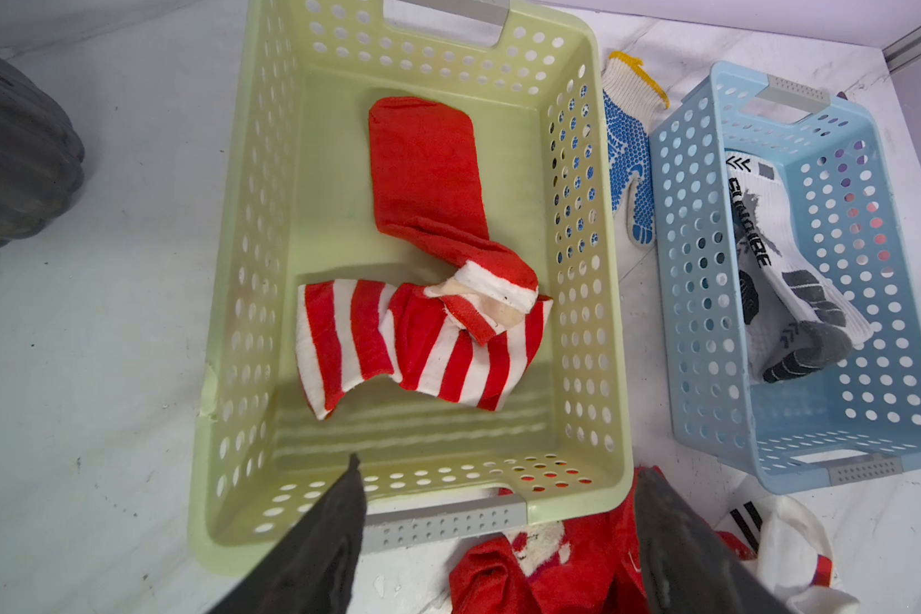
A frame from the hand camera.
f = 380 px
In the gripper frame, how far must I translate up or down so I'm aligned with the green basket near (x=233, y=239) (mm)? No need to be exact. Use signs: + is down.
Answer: -25
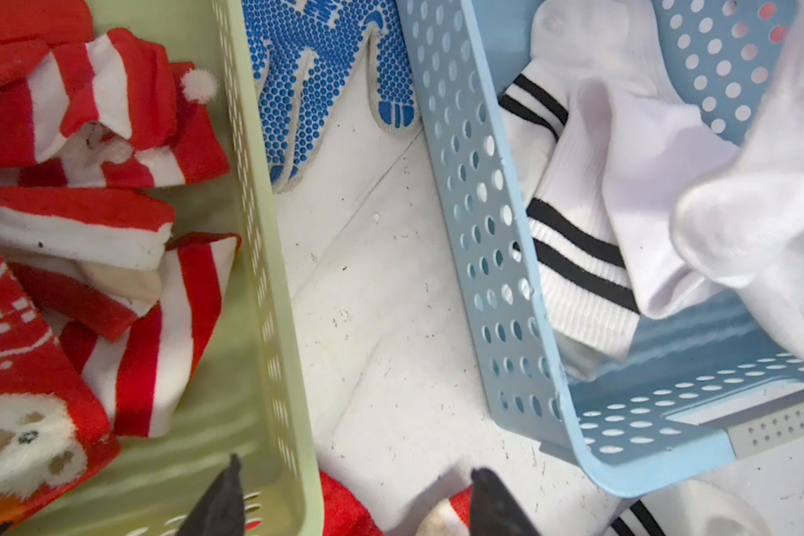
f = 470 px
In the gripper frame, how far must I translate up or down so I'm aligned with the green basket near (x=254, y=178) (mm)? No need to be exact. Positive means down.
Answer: -26
